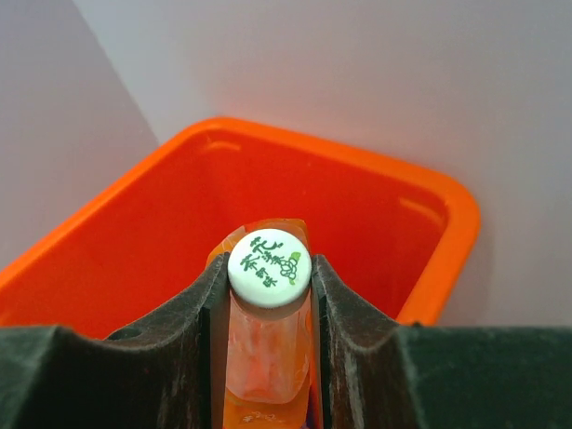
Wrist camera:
### Could you estimate how far pixel (61, 15) is from the camera? A rough figure will do. Write numbers in words.
Three hundred ninety-eight millimetres

### Let me check the distance from pixel (312, 274) to pixel (273, 166). A rough figure will do. Write numbers in words.
Two hundred forty-two millimetres

### What distance is pixel (57, 53) from the camera at? A rough figure will do. Write numbers in words.
Four hundred four millimetres

### how far apart pixel (61, 15) and pixel (292, 10)
A rough figure will do. Write numbers in words.
Two hundred ninety-six millimetres

### Taking depth into account, what's the distance between pixel (332, 19) and pixel (363, 154)? A rough figure will do. Write numbers in words.
One hundred two millimetres

